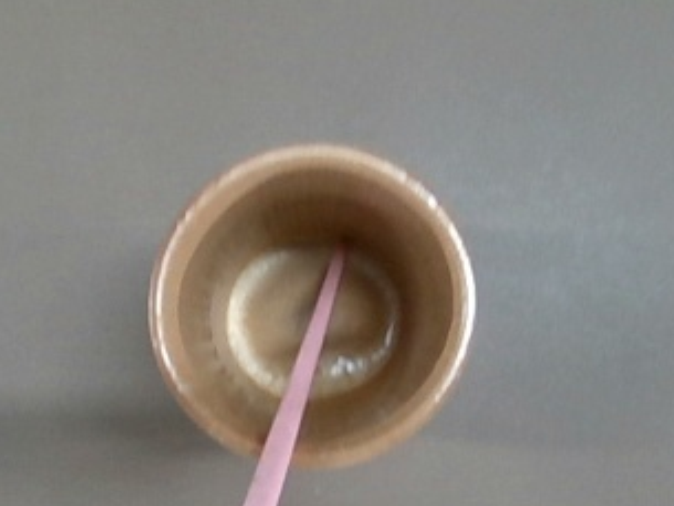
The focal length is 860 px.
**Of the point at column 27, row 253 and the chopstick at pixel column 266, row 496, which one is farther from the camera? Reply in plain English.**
The more distant is the point at column 27, row 253.

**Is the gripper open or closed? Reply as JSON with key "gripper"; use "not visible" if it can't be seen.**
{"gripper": "not visible"}

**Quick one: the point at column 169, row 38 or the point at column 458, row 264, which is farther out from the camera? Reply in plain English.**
The point at column 169, row 38 lies farther out.

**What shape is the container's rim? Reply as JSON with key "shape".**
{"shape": "round"}

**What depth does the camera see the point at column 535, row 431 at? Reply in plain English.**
The camera is 0.333 meters from the point at column 535, row 431.

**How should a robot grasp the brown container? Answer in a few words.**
Gently by the rim, keeping it upright.

